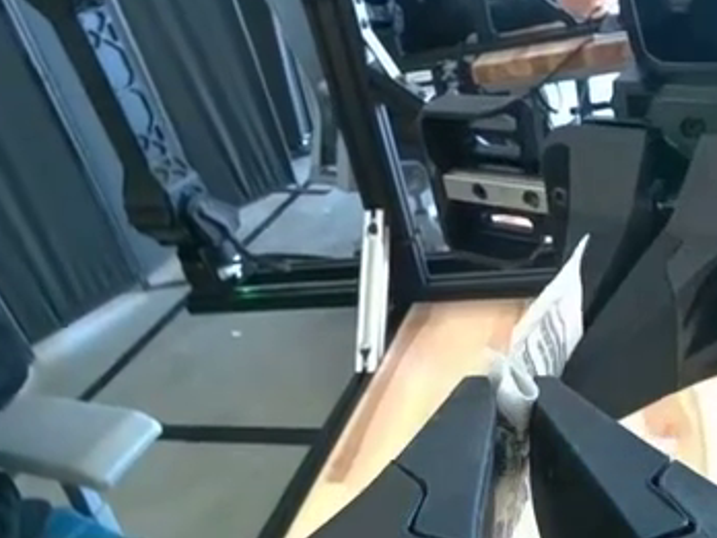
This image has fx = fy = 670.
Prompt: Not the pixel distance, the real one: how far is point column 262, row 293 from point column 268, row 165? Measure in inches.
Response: I get 122.1 in.

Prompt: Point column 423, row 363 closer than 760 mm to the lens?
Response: Yes.

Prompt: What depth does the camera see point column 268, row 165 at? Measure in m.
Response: 3.791 m, roughly.

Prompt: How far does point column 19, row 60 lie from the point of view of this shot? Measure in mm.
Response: 2806 mm.

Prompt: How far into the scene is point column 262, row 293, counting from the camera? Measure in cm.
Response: Roughly 76.8 cm.

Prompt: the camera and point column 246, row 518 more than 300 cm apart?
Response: No.

